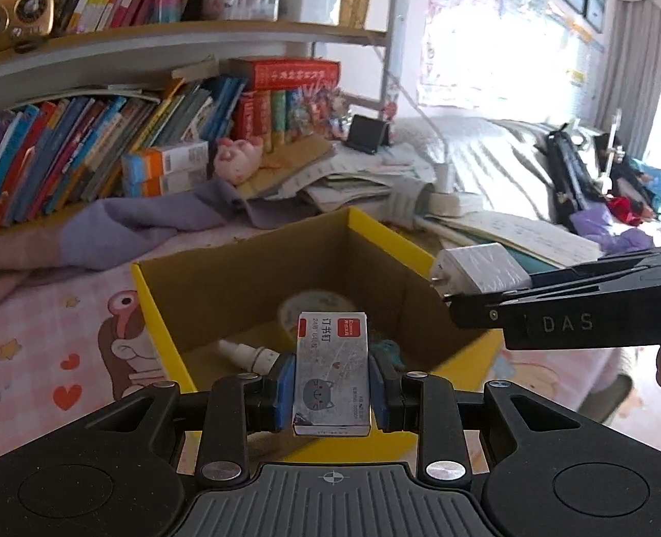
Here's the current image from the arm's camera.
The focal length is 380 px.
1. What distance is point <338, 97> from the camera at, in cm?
76.6 cm
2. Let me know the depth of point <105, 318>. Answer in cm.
39.9 cm
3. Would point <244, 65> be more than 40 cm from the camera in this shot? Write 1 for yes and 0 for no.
1
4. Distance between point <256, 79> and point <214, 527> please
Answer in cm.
76.7 cm
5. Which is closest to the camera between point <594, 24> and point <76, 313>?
Point <76, 313>
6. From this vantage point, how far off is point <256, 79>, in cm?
68.1 cm
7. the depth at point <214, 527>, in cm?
4.6 cm
